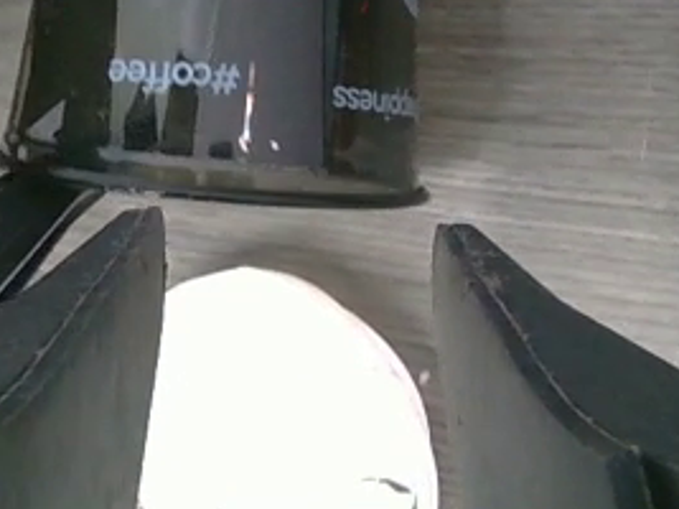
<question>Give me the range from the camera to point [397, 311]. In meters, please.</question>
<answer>That's 0.24 meters.</answer>
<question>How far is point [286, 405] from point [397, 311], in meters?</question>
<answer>Around 0.04 meters.</answer>
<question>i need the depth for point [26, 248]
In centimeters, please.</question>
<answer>18 centimeters or so.</answer>
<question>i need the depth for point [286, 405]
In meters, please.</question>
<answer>Around 0.26 meters.</answer>
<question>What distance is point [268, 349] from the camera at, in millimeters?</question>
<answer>I'd estimate 260 millimeters.</answer>
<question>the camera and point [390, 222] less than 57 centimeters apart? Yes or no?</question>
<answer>Yes</answer>
